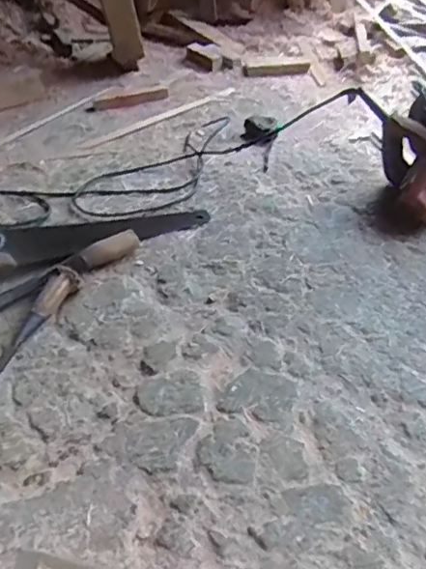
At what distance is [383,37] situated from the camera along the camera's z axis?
160.6 cm

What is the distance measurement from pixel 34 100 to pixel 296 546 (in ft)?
4.116

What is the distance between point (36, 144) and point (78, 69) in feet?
1.341

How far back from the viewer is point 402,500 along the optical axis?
614 millimetres

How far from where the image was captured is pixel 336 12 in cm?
174.1

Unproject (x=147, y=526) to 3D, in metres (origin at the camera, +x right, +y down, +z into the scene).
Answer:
(-0.073, 0.270, 0.624)

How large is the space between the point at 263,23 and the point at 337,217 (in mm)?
1020

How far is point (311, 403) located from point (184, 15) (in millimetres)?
1402

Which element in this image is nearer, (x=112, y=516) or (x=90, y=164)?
(x=112, y=516)

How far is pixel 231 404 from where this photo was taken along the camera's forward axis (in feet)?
2.407

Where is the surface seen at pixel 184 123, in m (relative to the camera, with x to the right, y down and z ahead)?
(-0.066, -0.378, 1.374)

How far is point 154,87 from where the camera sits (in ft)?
4.789

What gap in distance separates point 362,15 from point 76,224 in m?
1.159

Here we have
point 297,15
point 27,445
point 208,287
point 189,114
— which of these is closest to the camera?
point 27,445

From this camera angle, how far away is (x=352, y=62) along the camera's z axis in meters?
1.514

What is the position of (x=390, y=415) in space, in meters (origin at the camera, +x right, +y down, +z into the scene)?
(0.228, 0.169, 0.708)

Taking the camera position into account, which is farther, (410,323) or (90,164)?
(90,164)

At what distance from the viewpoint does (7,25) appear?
5.347ft

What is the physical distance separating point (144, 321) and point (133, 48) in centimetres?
90.2

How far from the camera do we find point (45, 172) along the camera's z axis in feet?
4.006

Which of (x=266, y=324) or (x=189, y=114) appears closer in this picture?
(x=266, y=324)

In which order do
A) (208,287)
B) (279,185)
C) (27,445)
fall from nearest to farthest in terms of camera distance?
(27,445)
(208,287)
(279,185)

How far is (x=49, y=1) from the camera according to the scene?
5.646ft
